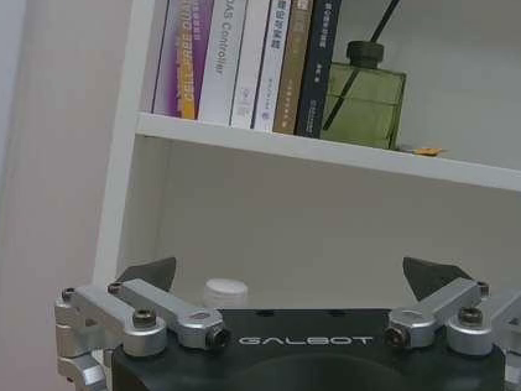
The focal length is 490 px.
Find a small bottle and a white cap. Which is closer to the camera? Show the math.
Small bottle: at (364, 93), depth ≈ 52.6 cm
White cap: at (223, 293), depth ≈ 42.9 cm
Compare the depths: 42.9 < 52.6
Closer: white cap
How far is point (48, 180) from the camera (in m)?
0.640
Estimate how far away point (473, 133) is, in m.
0.665
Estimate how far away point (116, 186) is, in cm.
39.9
